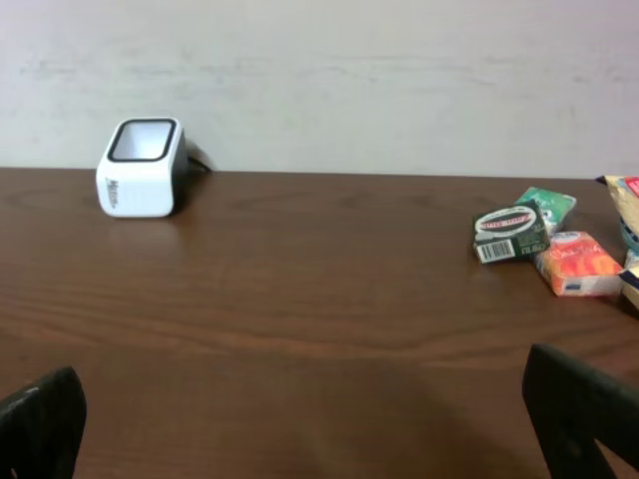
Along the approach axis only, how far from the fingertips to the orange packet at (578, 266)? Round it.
25 centimeters.
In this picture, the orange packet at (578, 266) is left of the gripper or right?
Right.
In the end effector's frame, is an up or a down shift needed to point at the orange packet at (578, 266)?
Down.
